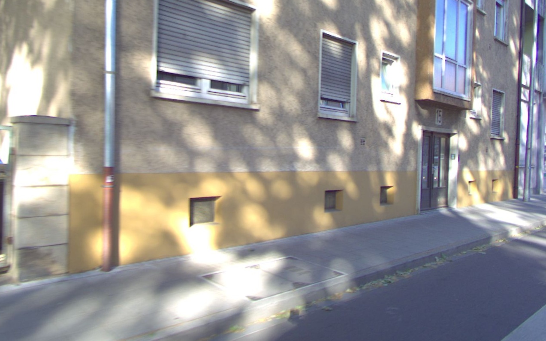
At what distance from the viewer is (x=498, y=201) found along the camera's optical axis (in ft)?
44.8

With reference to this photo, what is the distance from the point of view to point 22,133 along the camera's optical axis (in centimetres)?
398

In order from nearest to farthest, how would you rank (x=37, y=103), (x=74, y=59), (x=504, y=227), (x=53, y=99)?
1. (x=74, y=59)
2. (x=53, y=99)
3. (x=37, y=103)
4. (x=504, y=227)

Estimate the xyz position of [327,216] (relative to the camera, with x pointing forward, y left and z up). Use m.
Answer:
(7.87, -0.95, -0.80)

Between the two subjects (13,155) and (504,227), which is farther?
(504,227)

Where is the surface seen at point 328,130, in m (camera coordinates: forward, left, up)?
(7.77, -0.97, 0.69)

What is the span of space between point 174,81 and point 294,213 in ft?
9.77

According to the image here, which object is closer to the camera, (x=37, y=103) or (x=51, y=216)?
(x=51, y=216)

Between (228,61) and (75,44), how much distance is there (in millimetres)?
2310

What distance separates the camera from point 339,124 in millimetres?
8017

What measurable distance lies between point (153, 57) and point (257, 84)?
6.12ft

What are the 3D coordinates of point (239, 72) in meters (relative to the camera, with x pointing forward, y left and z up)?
(6.26, 0.51, 1.41)

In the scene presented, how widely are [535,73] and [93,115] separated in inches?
580

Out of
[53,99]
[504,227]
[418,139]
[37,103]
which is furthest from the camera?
[418,139]

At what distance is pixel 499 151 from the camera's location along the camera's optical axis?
1431cm

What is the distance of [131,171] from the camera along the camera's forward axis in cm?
496

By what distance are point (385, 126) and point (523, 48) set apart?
12.5m

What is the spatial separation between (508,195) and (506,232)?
22.3ft

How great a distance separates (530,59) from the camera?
16218 millimetres

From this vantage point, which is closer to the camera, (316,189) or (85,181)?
(85,181)

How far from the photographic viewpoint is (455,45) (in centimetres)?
1150

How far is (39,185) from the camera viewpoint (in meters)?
4.20

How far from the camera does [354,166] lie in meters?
8.43
